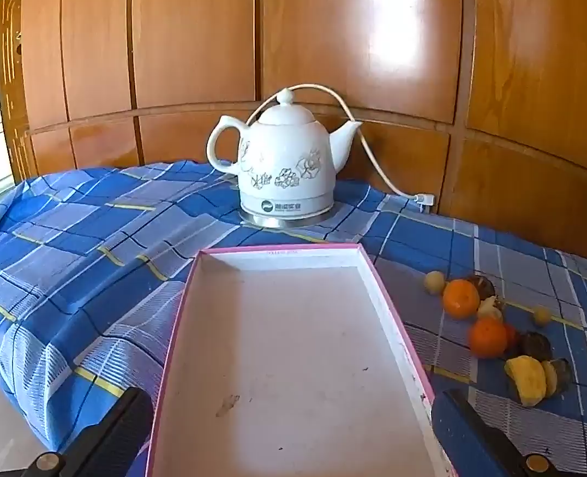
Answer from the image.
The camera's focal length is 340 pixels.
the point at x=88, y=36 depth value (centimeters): 73
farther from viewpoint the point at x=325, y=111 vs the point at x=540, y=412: point at x=325, y=111
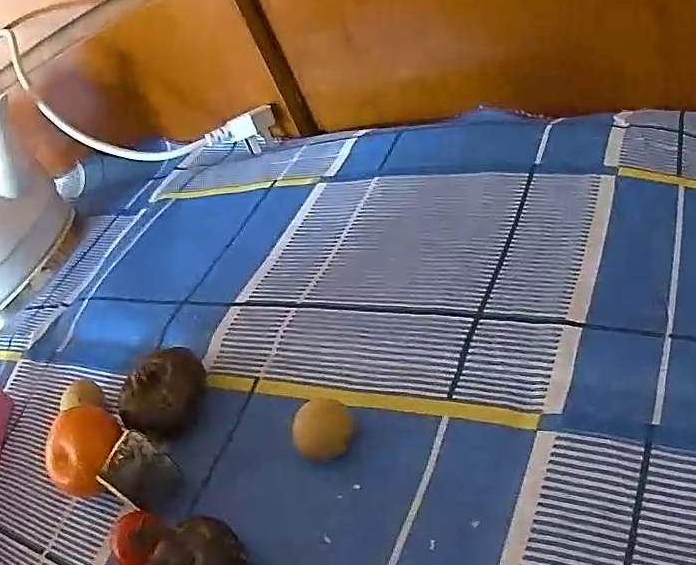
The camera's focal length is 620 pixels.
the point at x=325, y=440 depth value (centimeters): 23
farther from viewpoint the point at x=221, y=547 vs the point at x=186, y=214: point at x=186, y=214
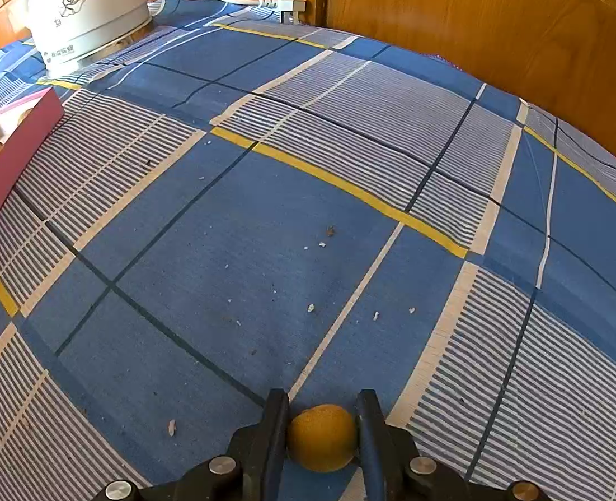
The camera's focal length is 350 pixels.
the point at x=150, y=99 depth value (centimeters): 23
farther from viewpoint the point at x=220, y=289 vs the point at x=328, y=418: point at x=220, y=289
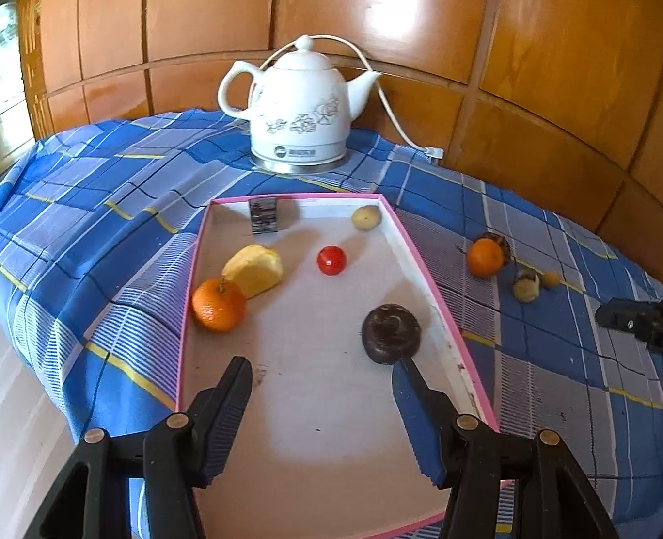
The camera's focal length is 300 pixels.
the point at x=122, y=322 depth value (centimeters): 19
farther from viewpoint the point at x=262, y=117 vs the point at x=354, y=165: point at x=354, y=165
